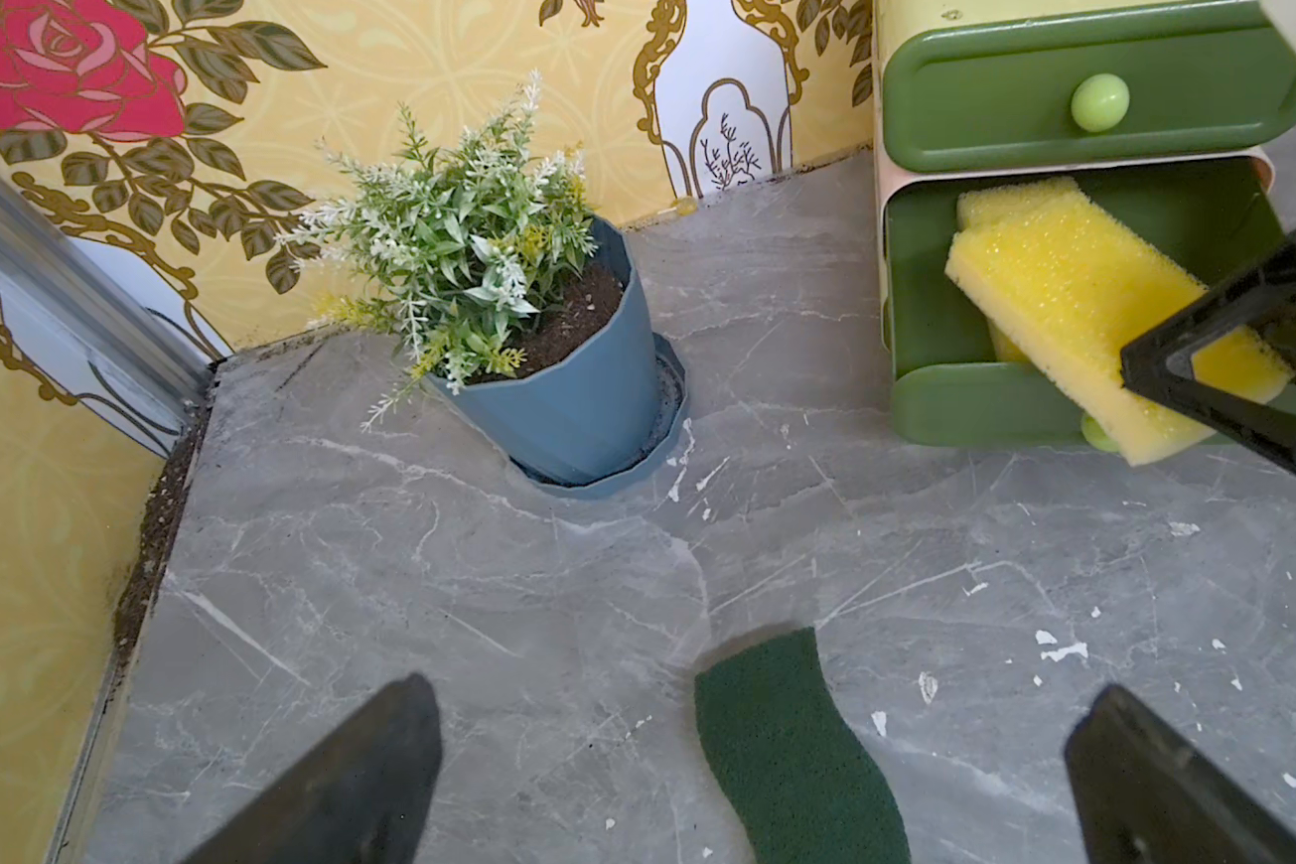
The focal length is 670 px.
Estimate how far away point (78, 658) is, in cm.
44.0
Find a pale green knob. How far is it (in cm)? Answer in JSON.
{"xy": [1097, 102], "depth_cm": 26.4}
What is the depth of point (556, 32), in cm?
52.4
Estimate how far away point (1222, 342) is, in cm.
22.3
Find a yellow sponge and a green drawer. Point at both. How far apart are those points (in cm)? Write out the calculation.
Yellow sponge: at (1058, 272), depth ~ 28.1 cm
Green drawer: at (978, 85), depth ~ 27.5 cm
Difference across the image ~ 8.0 cm
Depth difference = 28.1 - 27.5 = 0.6 cm
Straight-line distance = sqrt(difference across the image**2 + depth difference**2) = sqrt(8.0**2 + 0.6**2) = 8.0 cm
